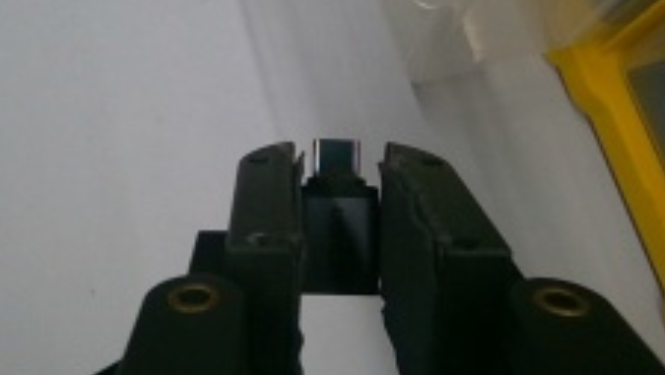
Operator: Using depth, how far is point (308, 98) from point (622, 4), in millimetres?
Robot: About 122 mm.
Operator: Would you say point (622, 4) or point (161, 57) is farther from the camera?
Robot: Point (161, 57) lies farther out.
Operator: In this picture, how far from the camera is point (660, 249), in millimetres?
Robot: Depth: 261 mm.
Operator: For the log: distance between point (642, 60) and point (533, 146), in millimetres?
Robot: My estimate is 53 mm.
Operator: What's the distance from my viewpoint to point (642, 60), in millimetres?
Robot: Point (642, 60) sits about 260 mm away.
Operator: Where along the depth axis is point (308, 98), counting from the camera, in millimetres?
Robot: Somewhere near 273 mm.
